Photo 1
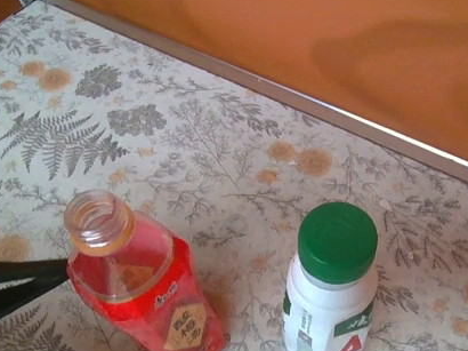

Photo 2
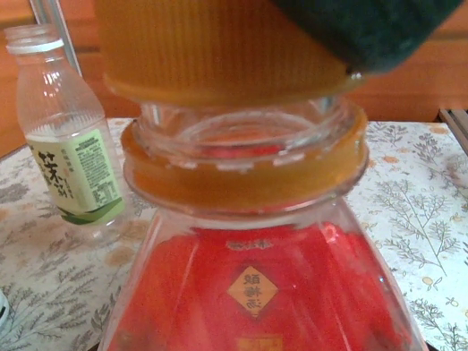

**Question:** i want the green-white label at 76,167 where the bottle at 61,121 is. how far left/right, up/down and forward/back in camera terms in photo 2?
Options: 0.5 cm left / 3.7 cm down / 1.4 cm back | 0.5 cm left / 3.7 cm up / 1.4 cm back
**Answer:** 0.5 cm left / 3.7 cm up / 1.4 cm back

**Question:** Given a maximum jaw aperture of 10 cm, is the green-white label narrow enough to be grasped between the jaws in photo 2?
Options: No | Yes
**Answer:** Yes

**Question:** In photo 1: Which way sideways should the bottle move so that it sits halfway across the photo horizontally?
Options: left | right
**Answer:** left

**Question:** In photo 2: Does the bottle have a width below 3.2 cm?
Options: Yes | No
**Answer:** No

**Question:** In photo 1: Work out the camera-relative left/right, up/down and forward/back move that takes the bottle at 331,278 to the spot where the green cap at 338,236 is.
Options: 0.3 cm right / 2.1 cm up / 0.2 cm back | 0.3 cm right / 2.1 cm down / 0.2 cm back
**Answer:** 0.3 cm right / 2.1 cm up / 0.2 cm back

